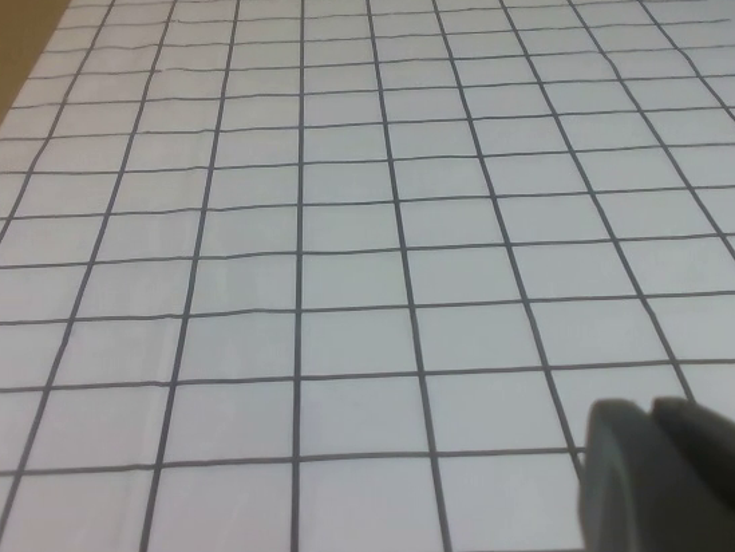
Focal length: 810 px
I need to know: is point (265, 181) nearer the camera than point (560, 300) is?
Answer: No
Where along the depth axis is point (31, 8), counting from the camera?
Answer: 53.2cm
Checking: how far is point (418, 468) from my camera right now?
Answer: 28.1cm
